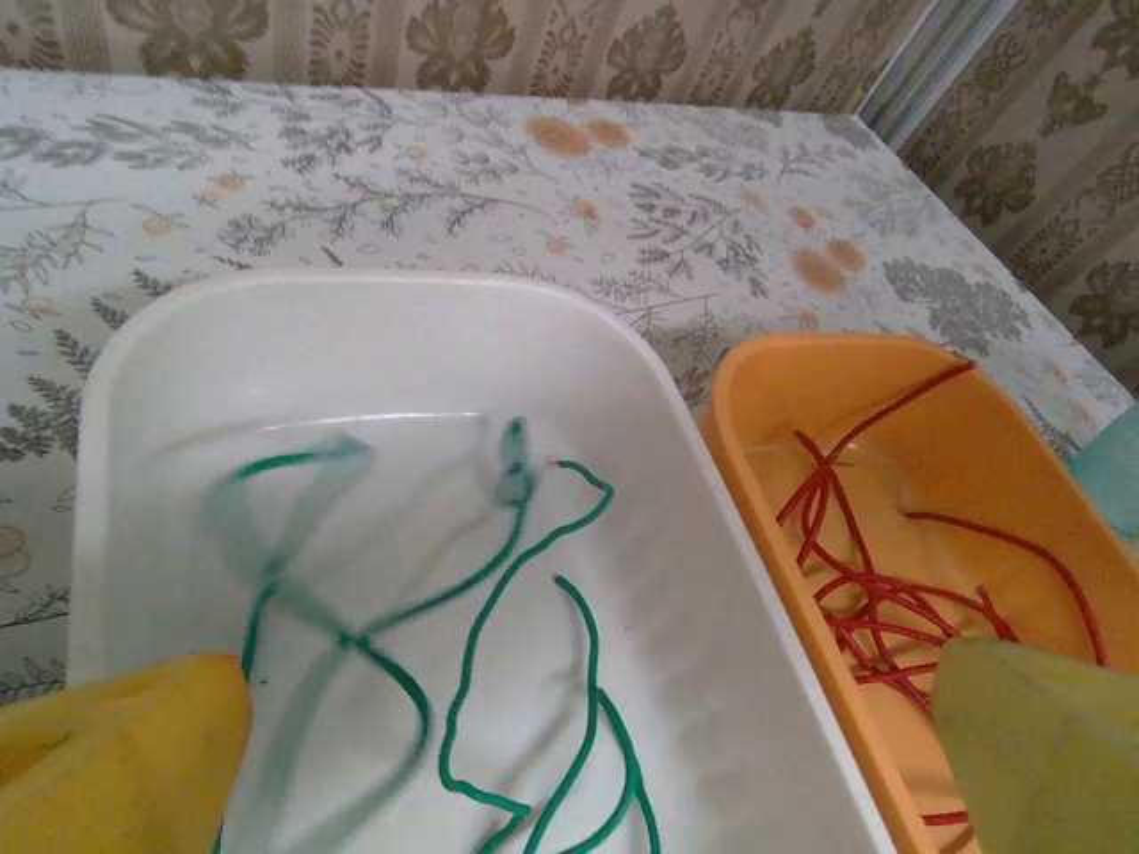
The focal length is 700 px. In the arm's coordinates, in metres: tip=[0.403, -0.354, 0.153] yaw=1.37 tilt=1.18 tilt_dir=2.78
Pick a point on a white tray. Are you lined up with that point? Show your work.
White tray: pixel (246, 365)
Going straight down, the gripper lands at: (420, 841)
Offset right in the image: about -0.076 m
Offset up in the image: about 0.114 m
Image right, in the arm's axes = (cos(yaw), sin(yaw)) = (cos(1.37), sin(1.37)) = (0.199, 0.980)
Image up, in the arm's axes = (-sin(yaw), cos(yaw)) = (-0.980, 0.199)
Move = offset right * image right + offset up * image up = -0.076 * (0.199, 0.980) + 0.114 * (-0.980, 0.199) = (-0.127, -0.052) m
Target = tip + move = (0.403, -0.354) + (-0.127, -0.052) = (0.276, -0.406) m
Distance to move = sqrt((-0.127)^2 + (-0.052)^2) = 0.137 m
Lined up (within 0.02 m)? 0.137 >= 0.02, so no
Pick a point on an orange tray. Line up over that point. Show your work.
Orange tray: pixel (958, 452)
Going straight down, the gripper lands at: (420, 841)
Offset right in the image: about 0.216 m
Offset up in the image: about 0.158 m
Image right, in the arm's axes = (cos(yaw), sin(yaw)) = (cos(1.37), sin(1.37)) = (0.199, 0.980)
Image up, in the arm's axes = (-sin(yaw), cos(yaw)) = (-0.980, 0.199)
Move = offset right * image right + offset up * image up = 0.216 * (0.199, 0.980) + 0.158 * (-0.980, 0.199) = (-0.112, 0.243) m
Target = tip + move = (0.403, -0.354) + (-0.112, 0.243) = (0.291, -0.111) m
Distance to move = sqrt((-0.112)^2 + 0.243^2) = 0.268 m
Already lined up (within 0.02 m)? 0.268 >= 0.02, so no
